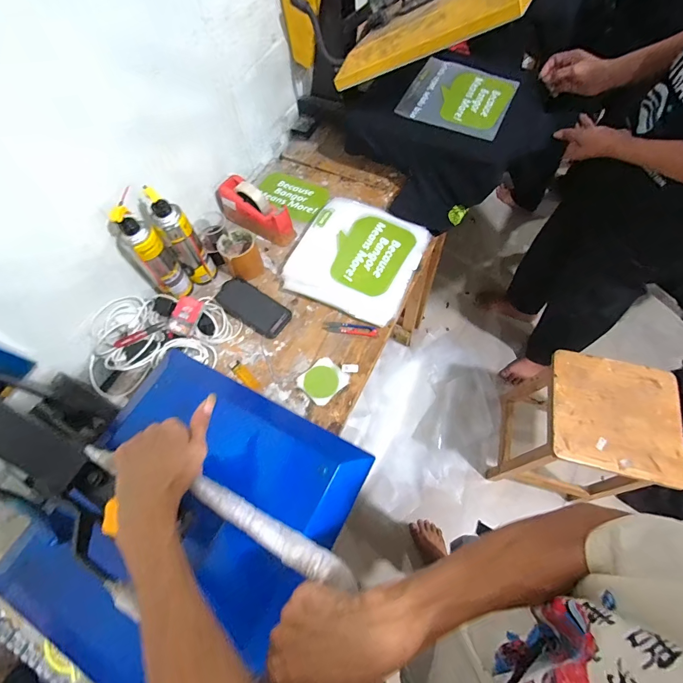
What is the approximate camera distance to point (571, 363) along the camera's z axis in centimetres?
95.0

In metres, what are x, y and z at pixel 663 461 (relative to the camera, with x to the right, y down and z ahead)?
(0.752, 0.280, 0.844)

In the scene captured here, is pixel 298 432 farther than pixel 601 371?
No

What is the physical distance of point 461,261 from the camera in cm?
177.0

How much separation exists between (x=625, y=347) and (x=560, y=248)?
651 millimetres

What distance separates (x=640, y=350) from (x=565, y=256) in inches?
28.82

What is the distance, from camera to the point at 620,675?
0.688ft

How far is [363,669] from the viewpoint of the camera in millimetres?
271

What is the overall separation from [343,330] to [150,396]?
389mm

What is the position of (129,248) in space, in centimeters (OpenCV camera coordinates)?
(-41.1, -17.9, 69.8)

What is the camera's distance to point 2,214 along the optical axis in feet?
1.859

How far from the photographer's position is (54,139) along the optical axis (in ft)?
1.964

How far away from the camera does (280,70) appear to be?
3.021ft

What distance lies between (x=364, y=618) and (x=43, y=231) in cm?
75.3

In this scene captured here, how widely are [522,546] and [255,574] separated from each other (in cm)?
38.5

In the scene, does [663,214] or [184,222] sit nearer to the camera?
[184,222]

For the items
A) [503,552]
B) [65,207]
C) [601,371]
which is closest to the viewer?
[503,552]

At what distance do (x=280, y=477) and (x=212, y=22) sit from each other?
0.857 m

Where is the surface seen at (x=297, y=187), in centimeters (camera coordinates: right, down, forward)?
(-11.9, -41.3, 96.6)

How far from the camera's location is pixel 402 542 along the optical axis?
123.4 cm

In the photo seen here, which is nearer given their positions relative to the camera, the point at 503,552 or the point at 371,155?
the point at 503,552

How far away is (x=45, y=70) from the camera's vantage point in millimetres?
558

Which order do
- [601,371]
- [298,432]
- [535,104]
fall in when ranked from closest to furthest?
[298,432] → [535,104] → [601,371]
